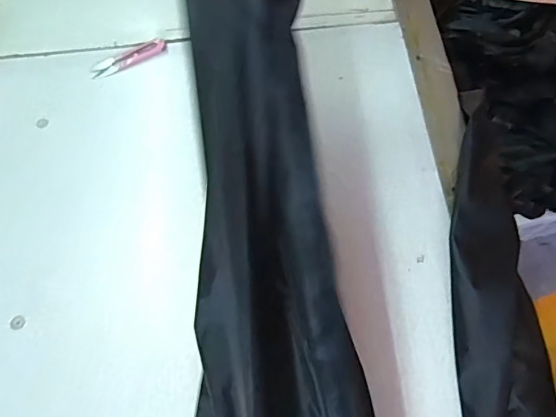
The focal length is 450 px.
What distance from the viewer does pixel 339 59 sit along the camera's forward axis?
1.887 ft

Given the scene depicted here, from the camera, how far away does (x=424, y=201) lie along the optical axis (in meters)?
0.50

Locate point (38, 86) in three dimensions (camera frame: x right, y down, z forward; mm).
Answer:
(-304, -155, 580)

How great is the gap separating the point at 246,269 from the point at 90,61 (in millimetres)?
440

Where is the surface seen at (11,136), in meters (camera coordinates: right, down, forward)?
(-0.322, -0.087, 0.554)

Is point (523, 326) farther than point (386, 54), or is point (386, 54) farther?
point (386, 54)

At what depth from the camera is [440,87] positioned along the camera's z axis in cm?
55.7

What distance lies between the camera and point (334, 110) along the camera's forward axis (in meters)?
0.55

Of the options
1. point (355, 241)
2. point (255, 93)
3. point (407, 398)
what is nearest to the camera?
point (255, 93)

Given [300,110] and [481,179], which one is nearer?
[300,110]

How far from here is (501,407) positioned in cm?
39.1

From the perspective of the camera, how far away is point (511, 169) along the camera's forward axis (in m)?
1.00

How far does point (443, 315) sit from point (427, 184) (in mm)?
147

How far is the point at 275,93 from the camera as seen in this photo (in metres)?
0.31

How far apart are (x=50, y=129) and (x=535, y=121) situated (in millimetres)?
968

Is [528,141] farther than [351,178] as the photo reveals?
Yes

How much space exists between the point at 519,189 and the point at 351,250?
636mm

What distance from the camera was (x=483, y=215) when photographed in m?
0.47

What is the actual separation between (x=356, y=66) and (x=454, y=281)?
29.0 centimetres

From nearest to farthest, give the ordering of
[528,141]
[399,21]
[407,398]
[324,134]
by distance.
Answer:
[407,398]
[324,134]
[399,21]
[528,141]

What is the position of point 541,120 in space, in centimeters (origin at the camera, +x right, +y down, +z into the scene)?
(59.0, -19.7, 99.7)

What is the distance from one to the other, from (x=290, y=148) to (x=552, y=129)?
0.91m

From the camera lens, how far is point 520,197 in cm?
93.4
